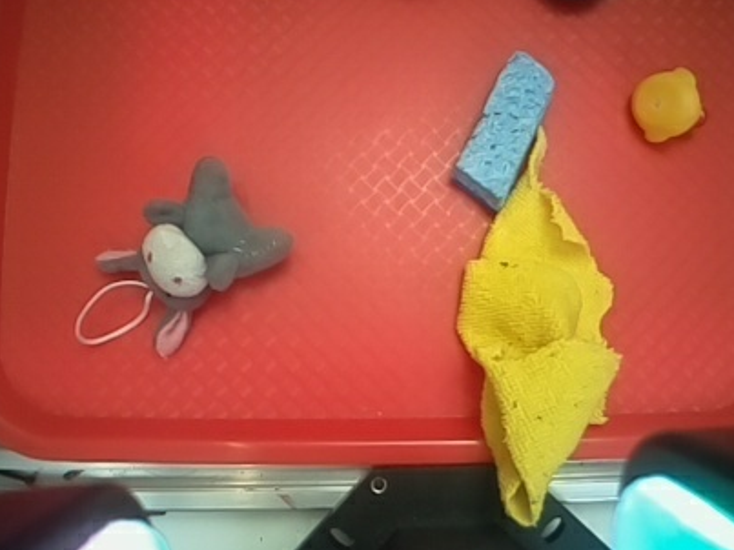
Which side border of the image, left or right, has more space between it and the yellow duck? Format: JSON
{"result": "left"}
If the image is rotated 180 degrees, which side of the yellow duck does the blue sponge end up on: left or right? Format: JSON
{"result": "right"}
